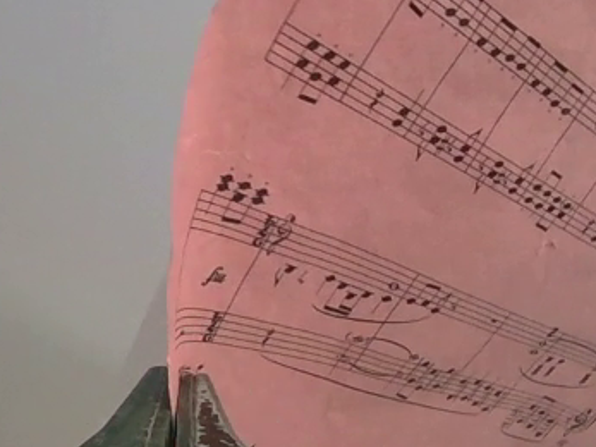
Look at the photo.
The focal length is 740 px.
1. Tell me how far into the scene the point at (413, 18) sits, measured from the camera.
It's about 14.4 centimetres away.
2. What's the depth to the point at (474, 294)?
Maybe 18.0 centimetres.
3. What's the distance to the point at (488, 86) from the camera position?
Around 15.8 centimetres.
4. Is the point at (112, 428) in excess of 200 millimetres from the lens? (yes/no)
no
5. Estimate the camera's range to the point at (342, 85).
14.4 centimetres or so.
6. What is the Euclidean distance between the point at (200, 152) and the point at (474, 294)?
It's about 8.0 centimetres.
